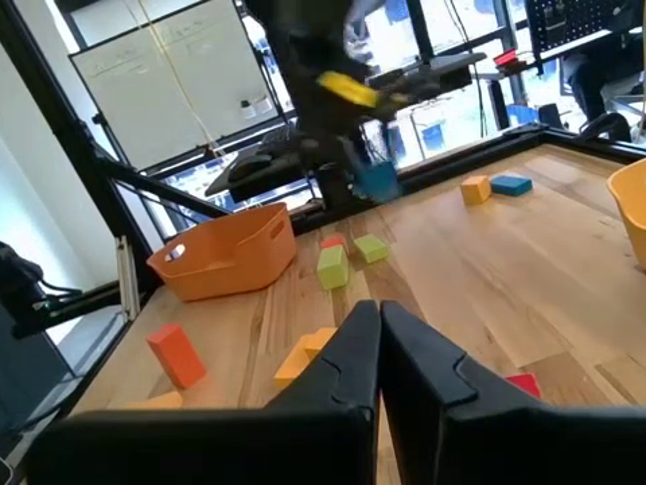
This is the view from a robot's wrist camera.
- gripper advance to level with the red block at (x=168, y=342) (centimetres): 27.5
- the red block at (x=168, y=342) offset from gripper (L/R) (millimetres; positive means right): -184
